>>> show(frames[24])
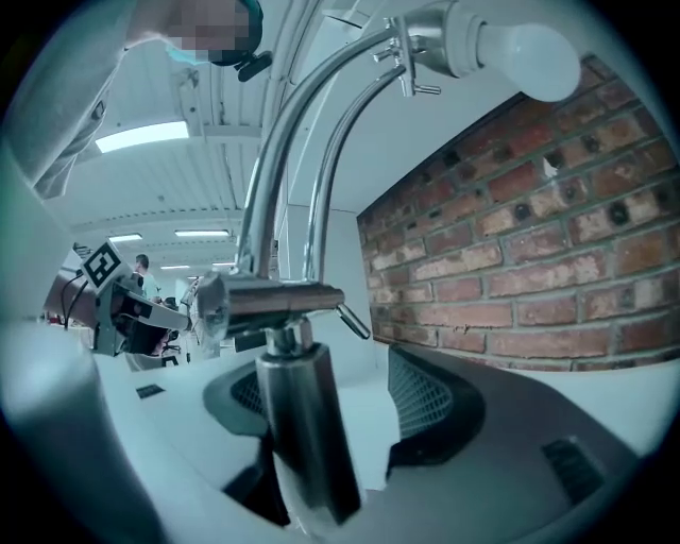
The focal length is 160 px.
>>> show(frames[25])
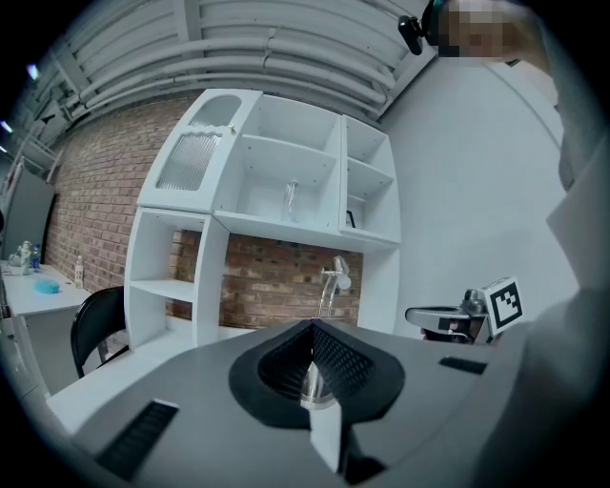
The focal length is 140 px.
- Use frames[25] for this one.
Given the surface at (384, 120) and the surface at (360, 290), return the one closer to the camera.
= surface at (360, 290)
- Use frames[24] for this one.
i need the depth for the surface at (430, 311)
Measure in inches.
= 14.6
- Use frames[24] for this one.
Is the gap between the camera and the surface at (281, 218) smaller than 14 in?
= nope
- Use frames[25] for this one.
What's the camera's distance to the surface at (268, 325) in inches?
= 25.5
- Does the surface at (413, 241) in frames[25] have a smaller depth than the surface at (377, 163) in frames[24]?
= nope
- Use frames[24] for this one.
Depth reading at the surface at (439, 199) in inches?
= 13.0
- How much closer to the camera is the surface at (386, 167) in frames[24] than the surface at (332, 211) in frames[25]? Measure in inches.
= 8.3
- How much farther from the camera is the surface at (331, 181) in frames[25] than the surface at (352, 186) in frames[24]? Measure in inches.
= 7.4
